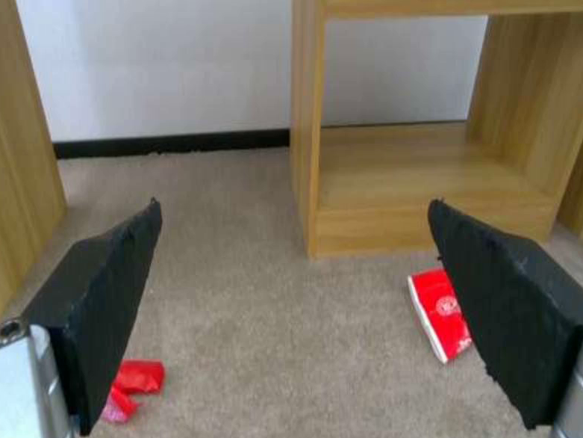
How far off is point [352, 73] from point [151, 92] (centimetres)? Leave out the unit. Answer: 64.6
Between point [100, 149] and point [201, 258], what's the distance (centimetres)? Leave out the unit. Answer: 58.6
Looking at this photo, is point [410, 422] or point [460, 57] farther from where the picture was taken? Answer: point [460, 57]
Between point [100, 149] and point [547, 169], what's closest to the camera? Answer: point [547, 169]
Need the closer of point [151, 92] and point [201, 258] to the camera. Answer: point [201, 258]
